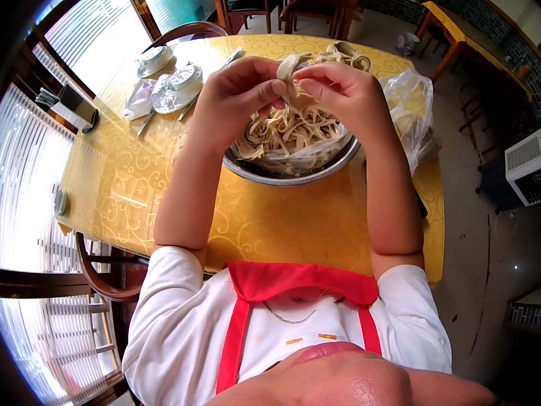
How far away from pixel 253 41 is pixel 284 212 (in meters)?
0.539

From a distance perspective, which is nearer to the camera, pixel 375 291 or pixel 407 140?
pixel 375 291

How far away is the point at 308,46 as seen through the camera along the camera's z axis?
0.472 metres

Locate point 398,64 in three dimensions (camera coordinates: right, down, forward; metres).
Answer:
(0.376, -0.432, 0.436)

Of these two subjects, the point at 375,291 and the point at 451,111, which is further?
the point at 451,111

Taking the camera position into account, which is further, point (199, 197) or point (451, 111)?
point (451, 111)

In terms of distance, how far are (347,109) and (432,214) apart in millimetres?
340

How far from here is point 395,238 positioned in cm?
26.7

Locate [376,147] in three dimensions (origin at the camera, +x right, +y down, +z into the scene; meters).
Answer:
(0.116, -0.062, 0.202)

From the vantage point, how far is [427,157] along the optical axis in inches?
13.31

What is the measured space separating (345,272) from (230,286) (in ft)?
0.563

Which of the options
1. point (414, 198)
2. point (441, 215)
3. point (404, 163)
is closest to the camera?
point (404, 163)

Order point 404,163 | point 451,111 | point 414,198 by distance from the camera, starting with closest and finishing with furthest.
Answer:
1. point 404,163
2. point 414,198
3. point 451,111

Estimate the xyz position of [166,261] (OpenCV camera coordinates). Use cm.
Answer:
(-14.4, 7.8, 25.2)

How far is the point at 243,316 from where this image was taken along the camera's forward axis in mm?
204

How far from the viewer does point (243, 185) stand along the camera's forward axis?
1.317 ft

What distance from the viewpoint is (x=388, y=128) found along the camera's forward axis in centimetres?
18.4

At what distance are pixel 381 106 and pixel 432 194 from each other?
0.313m

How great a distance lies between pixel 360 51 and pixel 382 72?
4.10 inches

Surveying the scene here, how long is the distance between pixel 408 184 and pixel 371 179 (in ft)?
0.169

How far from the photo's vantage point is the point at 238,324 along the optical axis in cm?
19.3

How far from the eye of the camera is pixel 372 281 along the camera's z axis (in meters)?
0.278

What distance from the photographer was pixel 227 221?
0.387 meters
